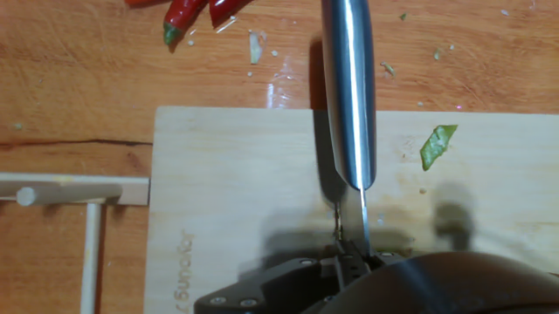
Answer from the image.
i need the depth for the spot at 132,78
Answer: About 29.5 cm.
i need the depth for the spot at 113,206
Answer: About 28.5 cm.
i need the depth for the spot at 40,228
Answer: About 28.6 cm.
